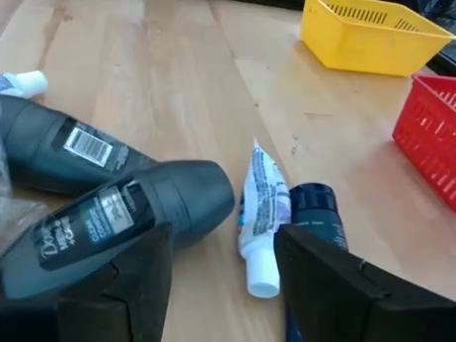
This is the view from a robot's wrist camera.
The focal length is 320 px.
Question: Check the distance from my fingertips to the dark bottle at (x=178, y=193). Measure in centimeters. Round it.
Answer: I'd put it at 4 cm.

